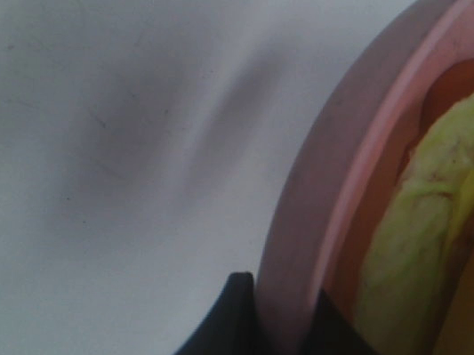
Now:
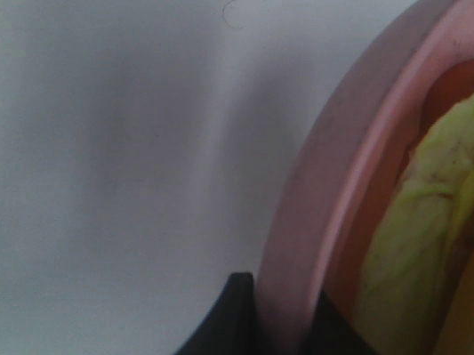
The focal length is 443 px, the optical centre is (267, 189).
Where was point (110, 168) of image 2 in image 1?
[242, 184]
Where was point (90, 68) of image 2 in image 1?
[257, 113]
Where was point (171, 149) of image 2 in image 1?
[280, 185]
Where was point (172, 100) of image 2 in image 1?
[293, 152]
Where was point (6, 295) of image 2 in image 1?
[150, 249]
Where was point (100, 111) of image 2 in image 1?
[251, 143]
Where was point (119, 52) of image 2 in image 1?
[276, 108]
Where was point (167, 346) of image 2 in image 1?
hidden
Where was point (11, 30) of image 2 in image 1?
[225, 73]
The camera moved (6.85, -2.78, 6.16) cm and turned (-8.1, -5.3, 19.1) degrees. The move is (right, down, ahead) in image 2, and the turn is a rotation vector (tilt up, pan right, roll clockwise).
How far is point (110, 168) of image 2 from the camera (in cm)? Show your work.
Same point in image 1: (242, 184)
Lens distortion: small
Corrected for the turn = (242, 184) rotated by (8.1, 5.3, -19.1) degrees = (272, 124)
Parallax in x = 272 − 110 = 162 px
Pixels from centre = 272 − 267 = 5 px
Depth = (focal length × move right − pixels from centre × move ahead) / parallax = (443 × 6.85 − 5 × 6.16) / 162 = (3034.55 − 30.8) / 162 = 3003.75 / 162 = 18.5 cm
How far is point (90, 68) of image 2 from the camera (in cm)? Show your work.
Same point in image 1: (257, 113)
Lens distortion: small
Corrected for the turn = (257, 113) rotated by (8.1, 5.3, -19.1) degrees = (262, 49)
Parallax in x = 262 − 90 = 172 px
Pixels from centre = 262 − 267 = -5 px
Depth = (focal length × move right − pixels from centre × move ahead) / parallax = (443 × 6.85 − (-5) × 6.16) / 172 = (3034.55 − (-30.8)) / 172 = 3065.35 / 172 = 17.8 cm
